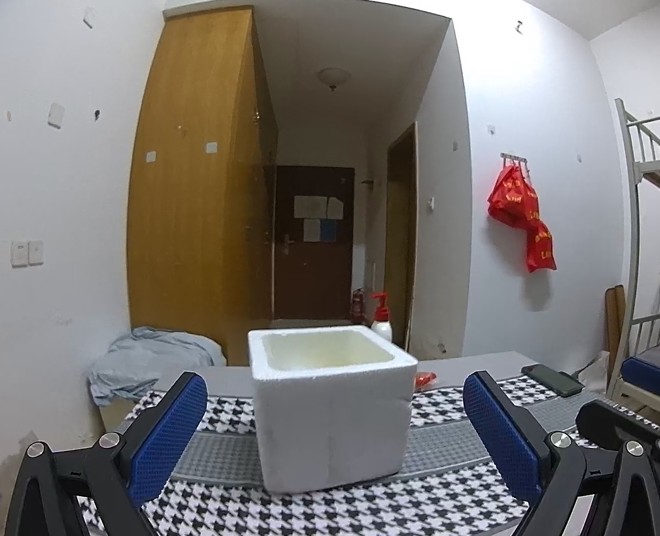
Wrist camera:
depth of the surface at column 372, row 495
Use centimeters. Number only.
29

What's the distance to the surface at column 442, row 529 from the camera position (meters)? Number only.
0.22

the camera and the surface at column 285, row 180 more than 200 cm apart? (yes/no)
Yes

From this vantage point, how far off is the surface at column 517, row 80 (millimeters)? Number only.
1453

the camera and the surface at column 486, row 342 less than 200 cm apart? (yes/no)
Yes

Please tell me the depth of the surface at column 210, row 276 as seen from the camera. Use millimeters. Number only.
1503

